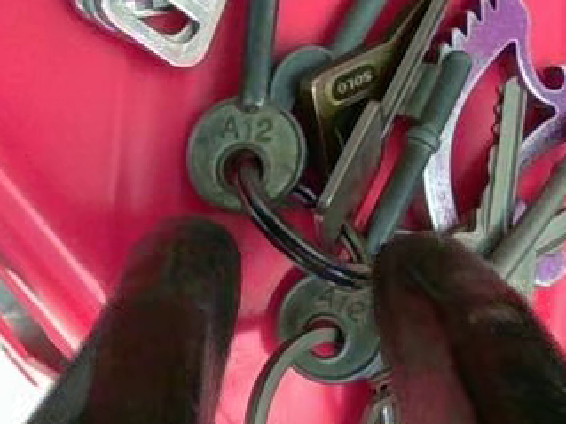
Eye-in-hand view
The spot at [416, 203] closer than the spot at [45, 16]? Reply YES or NO.

NO.

How far off is the keys seen at [323, 135] from whoever took this picture? I need it in inches. Digits only.

4.8

Range to the spot at [96, 70]? I need it in inches. Digits only.

4.2

Is the spot at [350, 339] out past 2 inches from the camera? Reply YES or NO.

YES.

depth of the spot at [437, 284]
I need it in inches. Digits only.

3.3

quick q: the spot at [421, 164] under 3 inches from the cam? Reply YES or NO.

NO.

How far away does the spot at [146, 55] sit from the point where this was shot? I need it in inches. Digits only.

4.4

